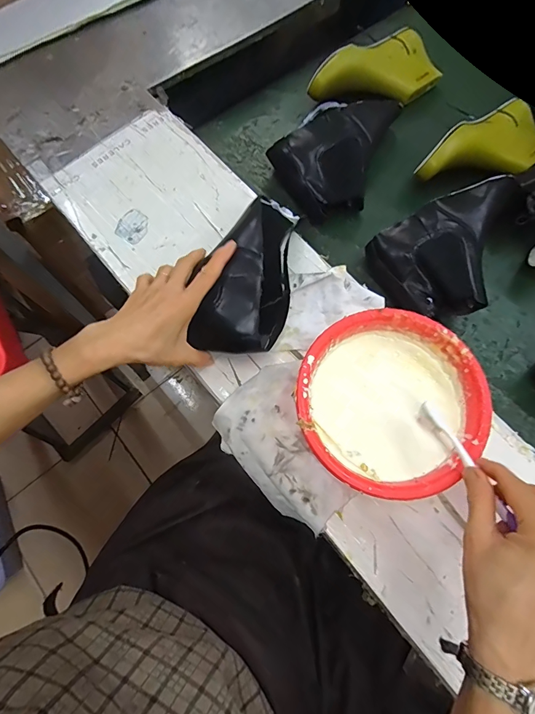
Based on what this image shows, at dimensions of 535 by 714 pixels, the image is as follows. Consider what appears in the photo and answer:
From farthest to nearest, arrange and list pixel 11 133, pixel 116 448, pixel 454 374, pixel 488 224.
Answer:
pixel 116 448 → pixel 11 133 → pixel 488 224 → pixel 454 374

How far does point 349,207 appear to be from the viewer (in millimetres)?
591

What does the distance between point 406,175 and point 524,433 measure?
1.435 ft

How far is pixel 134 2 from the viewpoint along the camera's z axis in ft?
2.21

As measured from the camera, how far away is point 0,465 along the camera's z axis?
3.868 ft

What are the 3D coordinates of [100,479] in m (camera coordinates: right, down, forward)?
(-0.517, 0.380, 1.160)

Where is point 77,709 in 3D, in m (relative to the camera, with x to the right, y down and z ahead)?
(-0.099, 0.184, 0.195)

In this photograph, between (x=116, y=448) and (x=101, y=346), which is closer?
(x=101, y=346)

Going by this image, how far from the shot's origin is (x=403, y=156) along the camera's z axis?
64.2cm

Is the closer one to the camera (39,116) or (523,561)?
(523,561)

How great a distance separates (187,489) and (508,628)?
14.05 inches

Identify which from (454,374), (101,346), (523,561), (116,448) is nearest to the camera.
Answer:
(523,561)

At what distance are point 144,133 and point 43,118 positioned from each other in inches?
6.68

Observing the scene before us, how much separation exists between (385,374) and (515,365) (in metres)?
0.21

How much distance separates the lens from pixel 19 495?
3.715ft

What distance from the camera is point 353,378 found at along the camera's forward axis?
424 millimetres

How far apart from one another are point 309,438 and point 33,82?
0.73 m

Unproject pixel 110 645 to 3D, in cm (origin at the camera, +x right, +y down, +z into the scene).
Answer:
(-10.4, 19.2, 24.8)

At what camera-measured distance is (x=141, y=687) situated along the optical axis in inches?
9.35

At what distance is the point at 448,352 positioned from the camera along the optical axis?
40.8 centimetres

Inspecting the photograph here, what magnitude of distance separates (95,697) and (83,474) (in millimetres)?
1081

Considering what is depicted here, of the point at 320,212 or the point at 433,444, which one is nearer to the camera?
the point at 433,444

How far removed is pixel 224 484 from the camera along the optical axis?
49.6 centimetres
